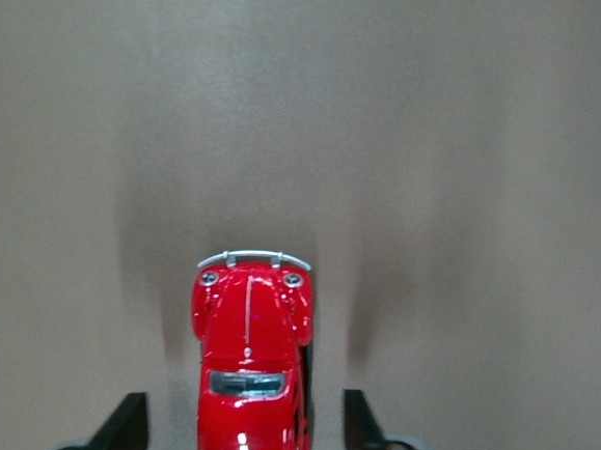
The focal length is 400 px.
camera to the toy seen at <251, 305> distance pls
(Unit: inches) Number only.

5.4

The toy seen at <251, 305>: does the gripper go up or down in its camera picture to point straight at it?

up

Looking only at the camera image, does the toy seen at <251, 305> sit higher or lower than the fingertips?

higher

